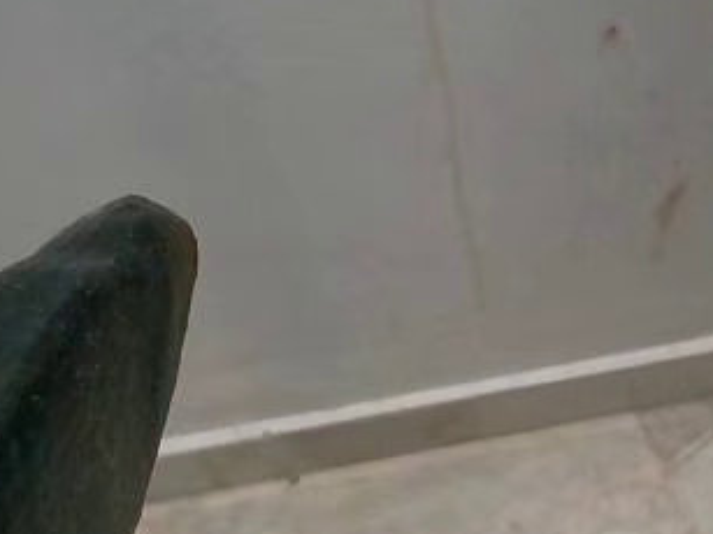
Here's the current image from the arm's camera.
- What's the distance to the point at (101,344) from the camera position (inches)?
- 3.0 inches.
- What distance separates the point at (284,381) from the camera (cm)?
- 91.3 centimetres.
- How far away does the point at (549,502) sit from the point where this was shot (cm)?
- 92.9 centimetres.
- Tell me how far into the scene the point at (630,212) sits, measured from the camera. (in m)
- 0.796 metres.
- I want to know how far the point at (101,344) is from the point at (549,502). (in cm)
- 90.7 centimetres.
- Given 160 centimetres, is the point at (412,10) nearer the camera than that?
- Yes.
